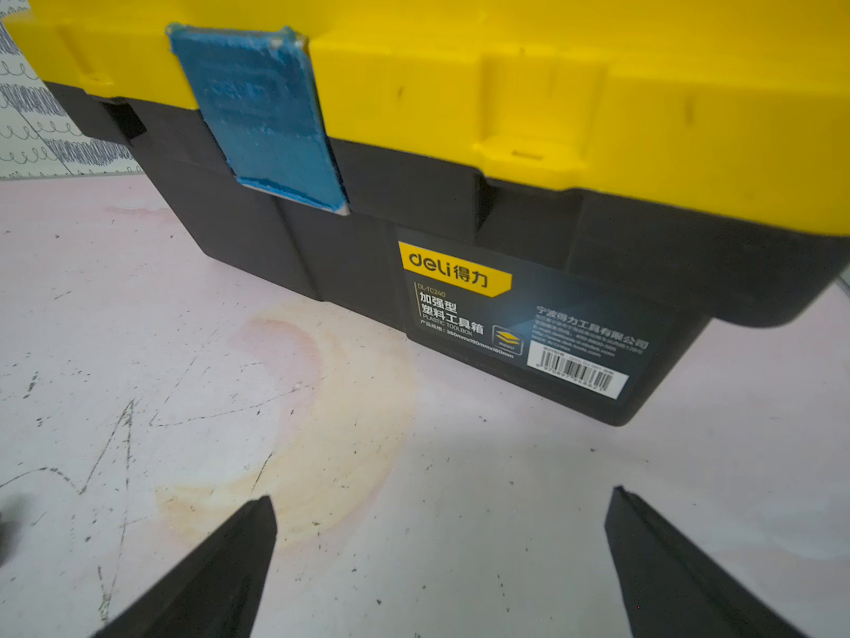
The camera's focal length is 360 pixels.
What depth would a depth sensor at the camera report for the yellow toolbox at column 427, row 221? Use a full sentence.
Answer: The distance between the lens and the yellow toolbox at column 427, row 221 is 127 mm.
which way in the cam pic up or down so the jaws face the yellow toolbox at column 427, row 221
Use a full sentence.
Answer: For the jaws to point directly at the yellow toolbox at column 427, row 221, the camera frame direction is up.
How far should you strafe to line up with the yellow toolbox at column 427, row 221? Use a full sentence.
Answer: I need to move sideways to line up with the yellow toolbox at column 427, row 221, and the move is 4 mm to the left.
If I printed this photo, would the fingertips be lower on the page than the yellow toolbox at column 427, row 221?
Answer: Yes.
